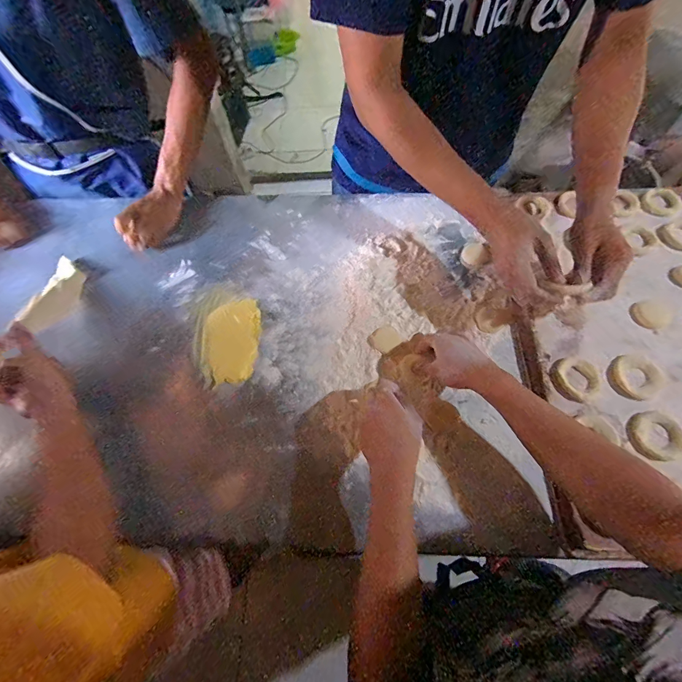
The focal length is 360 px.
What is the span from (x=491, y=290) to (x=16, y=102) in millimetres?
886

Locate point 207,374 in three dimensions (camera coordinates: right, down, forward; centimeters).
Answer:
(-22.0, 5.5, 59.3)

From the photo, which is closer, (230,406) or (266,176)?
(230,406)

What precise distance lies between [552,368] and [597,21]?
21.03 inches

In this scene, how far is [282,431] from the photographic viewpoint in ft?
1.819

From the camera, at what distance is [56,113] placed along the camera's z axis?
2.032ft

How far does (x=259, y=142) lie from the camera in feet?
7.351

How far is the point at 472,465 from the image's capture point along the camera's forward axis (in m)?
0.512

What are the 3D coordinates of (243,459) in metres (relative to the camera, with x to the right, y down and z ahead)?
(-0.147, 0.178, 0.536)

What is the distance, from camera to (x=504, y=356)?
58.3 cm

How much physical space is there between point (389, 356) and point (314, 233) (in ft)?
0.981

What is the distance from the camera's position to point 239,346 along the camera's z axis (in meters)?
0.609

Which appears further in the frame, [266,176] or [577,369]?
[266,176]

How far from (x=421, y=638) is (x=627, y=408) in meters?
0.416

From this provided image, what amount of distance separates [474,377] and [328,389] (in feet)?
0.727

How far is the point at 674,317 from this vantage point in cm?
57.6

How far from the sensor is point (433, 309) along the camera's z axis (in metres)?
0.628

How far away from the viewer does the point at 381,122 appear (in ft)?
1.798

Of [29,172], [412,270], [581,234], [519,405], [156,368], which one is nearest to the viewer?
[519,405]

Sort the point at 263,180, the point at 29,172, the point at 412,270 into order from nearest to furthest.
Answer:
1. the point at 412,270
2. the point at 29,172
3. the point at 263,180

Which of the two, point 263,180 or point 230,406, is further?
point 263,180

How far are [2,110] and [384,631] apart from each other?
3.249 ft

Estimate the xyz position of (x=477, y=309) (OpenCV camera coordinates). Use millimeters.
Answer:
(237, -55, 621)
